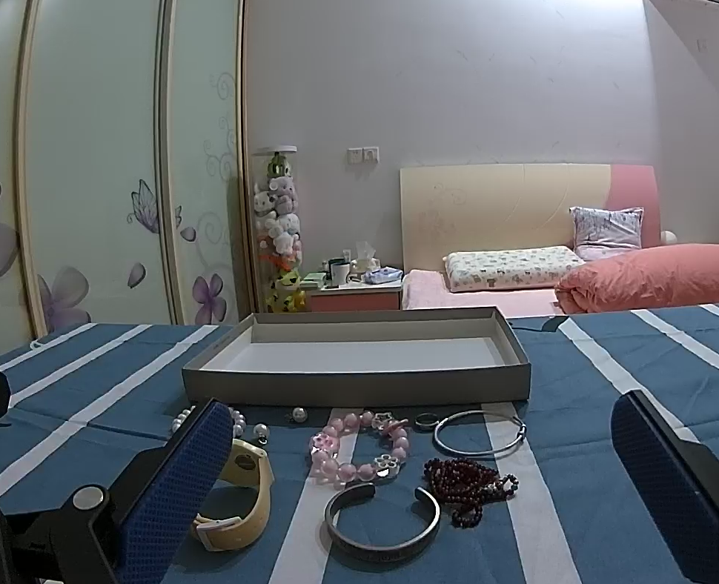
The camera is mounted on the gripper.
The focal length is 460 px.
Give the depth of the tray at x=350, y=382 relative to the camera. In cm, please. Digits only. 39.1
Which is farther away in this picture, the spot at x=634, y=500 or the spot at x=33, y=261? spot at x=33, y=261
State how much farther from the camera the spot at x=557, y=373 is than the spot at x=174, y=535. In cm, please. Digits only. 34.5
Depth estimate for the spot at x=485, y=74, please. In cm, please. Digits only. 222.6
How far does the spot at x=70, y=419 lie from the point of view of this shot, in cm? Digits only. 37.7
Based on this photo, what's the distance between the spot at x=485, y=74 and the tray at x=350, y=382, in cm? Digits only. 232.8
